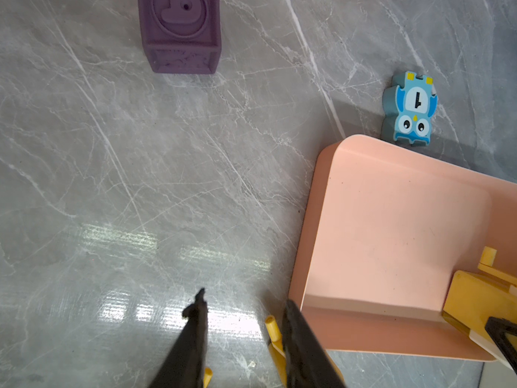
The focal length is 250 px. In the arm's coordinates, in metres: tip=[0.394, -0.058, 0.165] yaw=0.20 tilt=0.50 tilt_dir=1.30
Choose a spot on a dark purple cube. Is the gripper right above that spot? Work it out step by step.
Dark purple cube: at (179, 15)
Going straight down, the gripper lands at: (210, 225)
Offset right in the picture ≈ -0.025 m
Offset up in the picture ≈ 0.152 m
Picture right, in the arm's axes = (cos(yaw), sin(yaw)) = (cos(0.20), sin(0.20)) = (0.980, 0.199)
Picture up, in the arm's axes = (-sin(yaw), cos(yaw)) = (-0.199, 0.980)
Move = offset right × picture right + offset up × picture up = -0.025 × (0.980, 0.199) + 0.152 × (-0.199, 0.980) = (-0.055, 0.144) m
Goal = tip + move = (0.394, -0.058) + (-0.055, 0.144) = (0.339, 0.086) m
Length of the move = √((-0.055)² + 0.144²) = 0.154 m
Lined up (within 0.02 m)? 0.154 ≥ 0.02, so no
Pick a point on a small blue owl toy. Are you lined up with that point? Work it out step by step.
Small blue owl toy: at (410, 111)
Going straight down, the gripper lands at: (210, 225)
Offset right in the picture ≈ 0.208 m
Offset up in the picture ≈ 0.106 m
Picture right, in the arm's axes = (cos(yaw), sin(yaw)) = (cos(0.20), sin(0.20)) = (0.980, 0.199)
Picture up, in the arm's axes = (-sin(yaw), cos(yaw)) = (-0.199, 0.980)
Move = offset right × picture right + offset up × picture up = 0.208 × (0.980, 0.199) + 0.106 × (-0.199, 0.980) = (0.183, 0.145) m
Goal = tip + move = (0.394, -0.058) + (0.183, 0.145) = (0.577, 0.087) m
Length of the move = √(0.183² + 0.145²) = 0.233 m
Lined up (within 0.02 m)? 0.233 ≥ 0.02, so no
